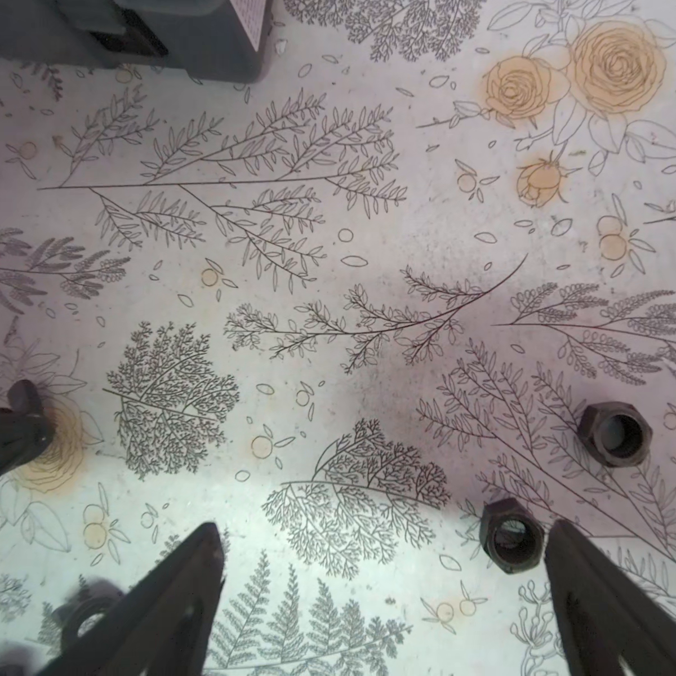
> Is the black hex nut at <510, 531> left or right of the robot hand? Tell me briefly.
Right, no doubt.
> In 3D, how far are the fingertips from the floral-print table sheet at <318, 285>? Round it. Tell me briefly.
The floral-print table sheet at <318, 285> is 10 centimeters away.
> By how much should the gripper move forward to bring its tips level with the black hex nut at <510, 531>? Round it. Tell me briefly.
4 centimeters forward.
